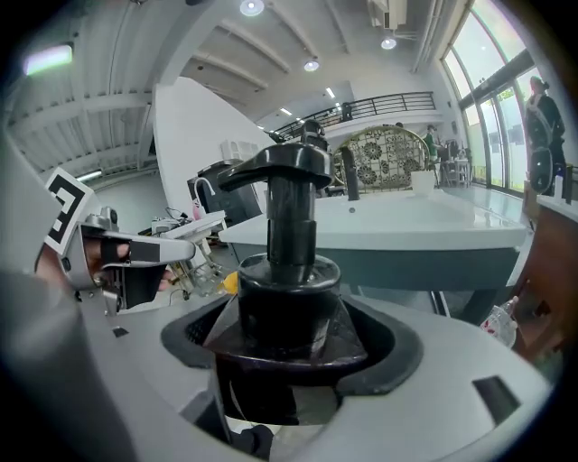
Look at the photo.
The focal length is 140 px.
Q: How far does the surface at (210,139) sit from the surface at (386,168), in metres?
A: That's roughly 3.073 metres.
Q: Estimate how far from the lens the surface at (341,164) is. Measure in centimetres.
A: I'd estimate 60.7 centimetres.
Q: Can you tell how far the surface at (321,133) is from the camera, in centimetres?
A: Estimated at 110.3 centimetres.
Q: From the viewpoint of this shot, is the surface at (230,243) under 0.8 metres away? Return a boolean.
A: true
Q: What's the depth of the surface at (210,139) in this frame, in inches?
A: It's 88.4 inches away.
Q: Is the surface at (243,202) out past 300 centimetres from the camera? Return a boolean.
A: false
